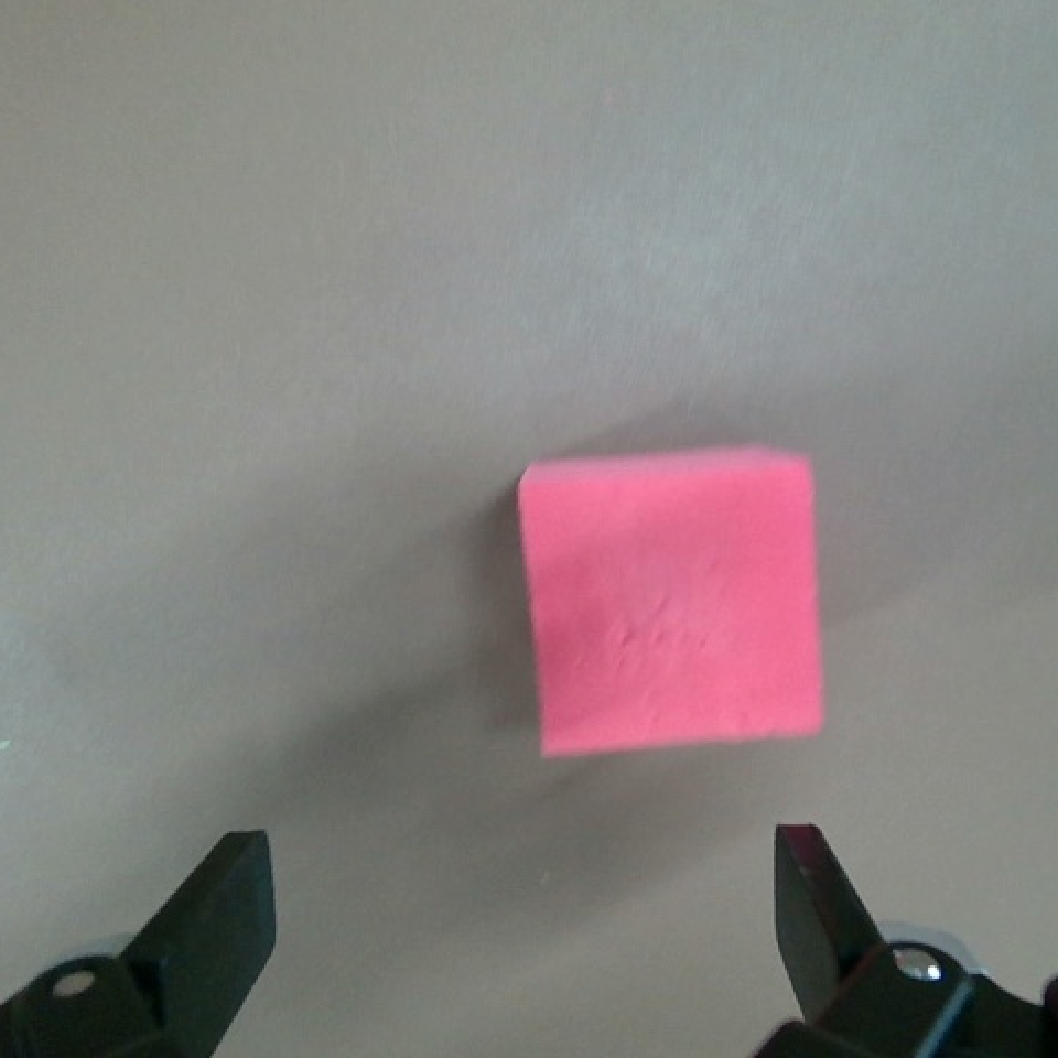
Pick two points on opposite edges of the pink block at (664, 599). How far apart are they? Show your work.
Physical size ≈ 6.1 cm
Opposite edges: (532, 610), (813, 587)
Size in the image = √((813 − 532)² + (610 − 587)²) = 282 px
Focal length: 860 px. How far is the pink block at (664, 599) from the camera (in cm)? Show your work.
Depth = focal length × physical size ÷ size in the image = 860 × 6.1 ÷ 282 = 18.6 cm
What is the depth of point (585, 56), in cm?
21.9
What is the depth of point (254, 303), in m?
0.227
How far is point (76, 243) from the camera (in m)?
0.224
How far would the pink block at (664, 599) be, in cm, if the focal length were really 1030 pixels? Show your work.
Depth = focal length × physical size ÷ size in the image = 1030 × 6.1 ÷ 282 = 22.3 cm
